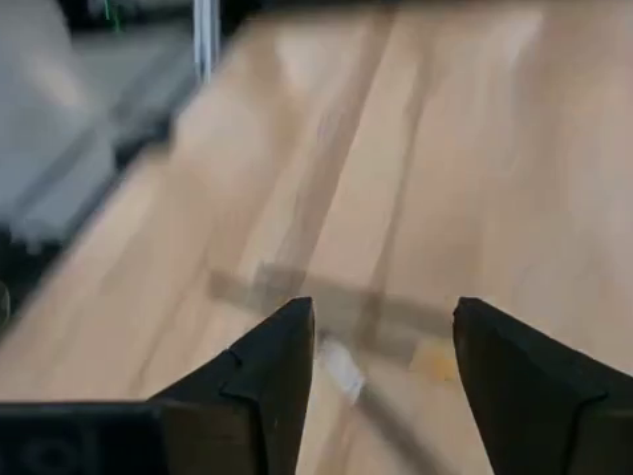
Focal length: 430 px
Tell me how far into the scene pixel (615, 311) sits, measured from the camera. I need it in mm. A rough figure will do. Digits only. 185
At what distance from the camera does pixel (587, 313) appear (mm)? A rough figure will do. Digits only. 188
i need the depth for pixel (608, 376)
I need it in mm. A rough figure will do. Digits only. 63
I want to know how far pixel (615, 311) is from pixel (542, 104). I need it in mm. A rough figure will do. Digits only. 172
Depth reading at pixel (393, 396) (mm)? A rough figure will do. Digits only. 185
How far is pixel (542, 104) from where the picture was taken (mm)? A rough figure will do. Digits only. 297
